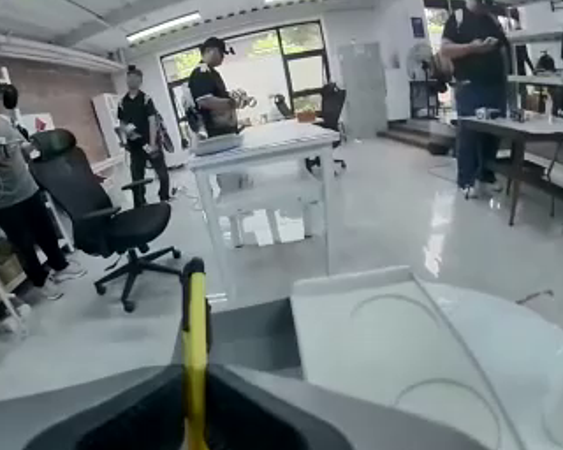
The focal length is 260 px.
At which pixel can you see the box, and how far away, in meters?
(252, 331), 0.316 meters

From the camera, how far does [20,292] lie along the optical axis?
4.728 ft

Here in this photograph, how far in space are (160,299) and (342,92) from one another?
2985mm

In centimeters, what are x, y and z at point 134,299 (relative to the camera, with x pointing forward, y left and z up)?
(141.1, 88.6, -47.2)

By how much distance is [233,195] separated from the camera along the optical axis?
3.881 feet

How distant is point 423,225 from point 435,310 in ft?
6.504

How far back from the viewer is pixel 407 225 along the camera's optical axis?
202.8cm

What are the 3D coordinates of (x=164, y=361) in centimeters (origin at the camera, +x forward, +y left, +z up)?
(101.8, 49.5, -62.6)

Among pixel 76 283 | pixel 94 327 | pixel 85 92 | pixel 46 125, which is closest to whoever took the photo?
pixel 94 327

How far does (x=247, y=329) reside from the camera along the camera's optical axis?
0.314 metres

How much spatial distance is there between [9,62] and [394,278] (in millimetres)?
4330

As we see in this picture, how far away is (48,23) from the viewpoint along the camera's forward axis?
2096 mm

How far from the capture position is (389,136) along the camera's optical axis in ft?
16.387

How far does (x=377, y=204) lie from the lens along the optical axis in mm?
2413

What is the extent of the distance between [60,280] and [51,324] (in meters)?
0.610

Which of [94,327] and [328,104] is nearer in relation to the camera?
[94,327]

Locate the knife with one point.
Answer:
(194,347)

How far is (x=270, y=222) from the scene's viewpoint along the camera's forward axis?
2.289 meters

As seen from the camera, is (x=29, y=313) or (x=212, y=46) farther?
(x=212, y=46)
